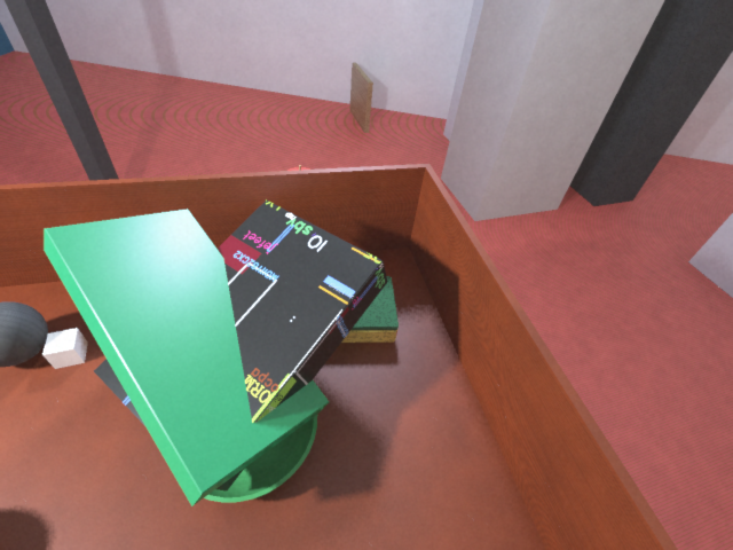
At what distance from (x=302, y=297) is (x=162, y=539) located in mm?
195

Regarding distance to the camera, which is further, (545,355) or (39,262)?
(39,262)

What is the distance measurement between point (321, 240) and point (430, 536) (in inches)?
9.58

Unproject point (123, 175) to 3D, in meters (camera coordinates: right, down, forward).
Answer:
(-1.251, -0.509, 2.049)

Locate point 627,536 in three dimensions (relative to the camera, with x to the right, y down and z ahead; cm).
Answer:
(14.2, 14.3, 21.8)

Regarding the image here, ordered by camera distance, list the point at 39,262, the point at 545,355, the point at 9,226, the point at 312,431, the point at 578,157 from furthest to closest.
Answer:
the point at 578,157, the point at 39,262, the point at 9,226, the point at 312,431, the point at 545,355

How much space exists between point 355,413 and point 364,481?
0.188 feet

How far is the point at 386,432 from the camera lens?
34.5cm

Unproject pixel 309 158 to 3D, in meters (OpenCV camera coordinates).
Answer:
(-0.330, -0.676, 2.318)

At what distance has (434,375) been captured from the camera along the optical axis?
15.30 inches

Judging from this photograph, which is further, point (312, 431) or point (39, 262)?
point (39, 262)

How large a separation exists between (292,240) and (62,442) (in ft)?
0.80

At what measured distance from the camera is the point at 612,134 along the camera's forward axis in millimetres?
2023

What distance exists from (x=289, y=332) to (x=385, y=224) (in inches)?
8.85

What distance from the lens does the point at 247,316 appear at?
1.028 feet

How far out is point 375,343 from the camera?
1.343 ft

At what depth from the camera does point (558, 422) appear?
0.26 metres

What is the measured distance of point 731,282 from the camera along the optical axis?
69.43 inches

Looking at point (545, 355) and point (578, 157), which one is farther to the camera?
point (578, 157)

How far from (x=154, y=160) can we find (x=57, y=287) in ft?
6.66

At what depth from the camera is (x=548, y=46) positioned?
4.799ft

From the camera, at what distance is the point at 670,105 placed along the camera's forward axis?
183.8 cm

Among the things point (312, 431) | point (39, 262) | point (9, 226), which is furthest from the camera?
point (39, 262)
